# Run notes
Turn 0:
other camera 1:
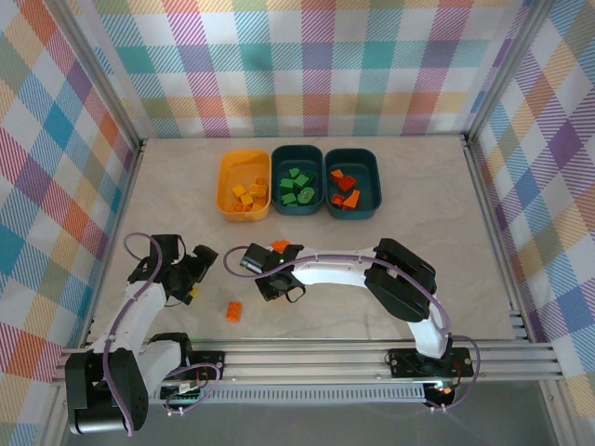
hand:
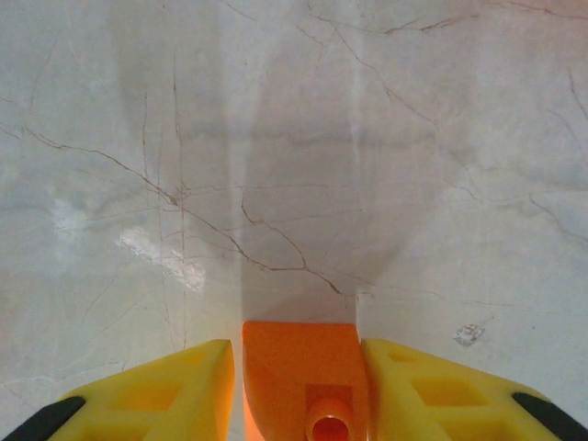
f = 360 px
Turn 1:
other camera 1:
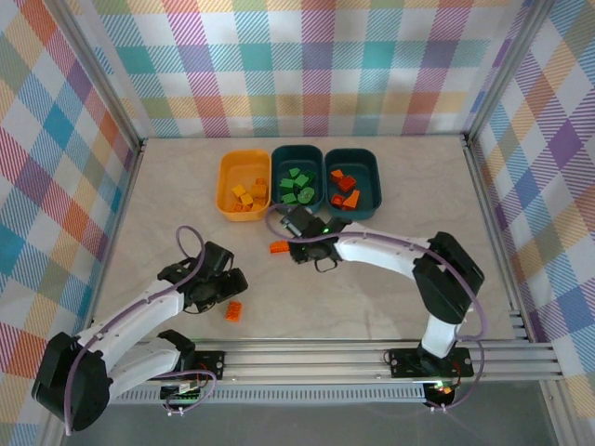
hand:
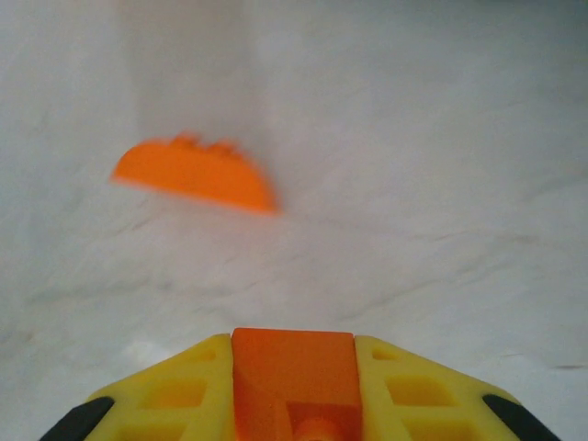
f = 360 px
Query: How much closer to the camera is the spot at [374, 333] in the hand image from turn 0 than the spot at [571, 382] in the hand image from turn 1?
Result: 4.7cm
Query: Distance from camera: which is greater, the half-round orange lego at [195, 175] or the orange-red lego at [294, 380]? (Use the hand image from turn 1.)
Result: The half-round orange lego
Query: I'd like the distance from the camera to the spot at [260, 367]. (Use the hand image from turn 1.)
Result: Approx. 7.6cm
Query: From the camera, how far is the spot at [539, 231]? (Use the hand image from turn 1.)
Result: Approx. 14.9cm
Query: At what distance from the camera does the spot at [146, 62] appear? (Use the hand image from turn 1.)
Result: Approx. 17.1cm
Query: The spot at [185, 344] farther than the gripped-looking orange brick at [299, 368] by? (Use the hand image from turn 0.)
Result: Approx. 2.1cm
